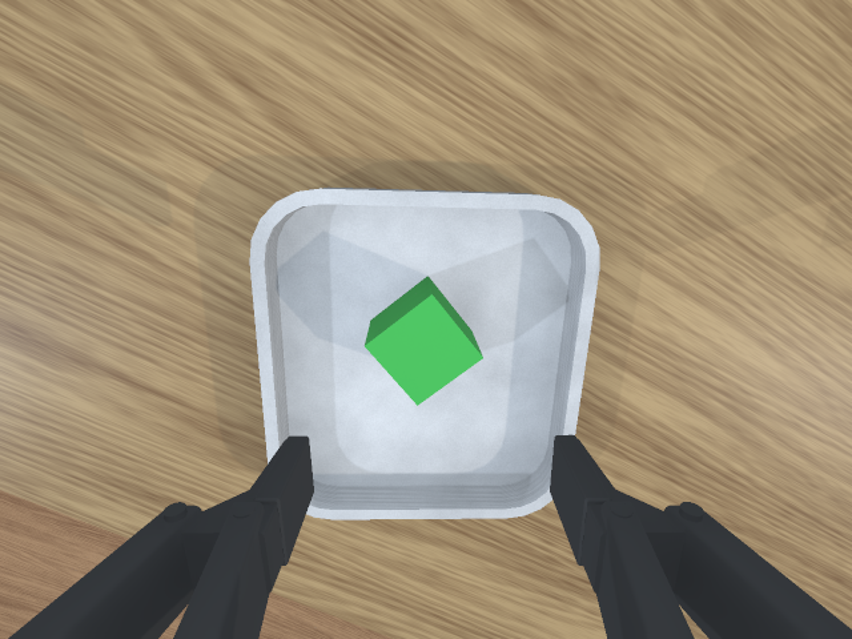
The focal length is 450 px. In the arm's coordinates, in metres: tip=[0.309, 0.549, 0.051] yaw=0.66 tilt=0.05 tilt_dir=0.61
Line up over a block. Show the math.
Block: pixel (422, 341)
Where the gripper would land: (422, 367)
Offset right in the picture ~ 0.000 m
Offset up in the picture ~ 0.013 m
Picture right, in the arm's axes = (cos(yaw), sin(yaw)) = (cos(0.66), sin(0.66)) = (0.790, 0.613)
Picture up, in the arm's axes = (-sin(yaw), cos(yaw)) = (-0.613, 0.790)
Move = offset right * picture right + offset up * picture up = 0.000 * (0.790, 0.613) + 0.013 * (-0.613, 0.790) = (-0.008, 0.010) m
Target = tip + move = (0.309, 0.549) + (-0.008, 0.010) = (0.301, 0.559) m
Length of the move = sqrt((-0.008)**2 + 0.010**2) = 0.013 m
Lined up to begin with (within 0.02 m)? 0.013 < 0.02, so yes
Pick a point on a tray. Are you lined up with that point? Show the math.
Tray: pixel (360, 408)
Where the gripper would land: (422, 367)
Offset right in the picture ~ -0.033 m
Offset up in the picture ~ -0.039 m
Picture right, in the arm's axes = (cos(yaw), sin(yaw)) = (cos(0.66), sin(0.66)) = (0.790, 0.613)
Picture up, in the arm's axes = (-sin(yaw), cos(yaw)) = (-0.613, 0.790)
Move = offset right * picture right + offset up * picture up = -0.033 * (0.790, 0.613) + (-0.039) * (-0.613, 0.790) = (-0.002, -0.051) m
Target = tip + move = (0.309, 0.549) + (-0.002, -0.051) = (0.307, 0.498) m
Length of the move = sqrt((-0.002)**2 + (-0.051)**2) = 0.051 m
Lined up (within 0.02 m)? 0.051 >= 0.02, so no
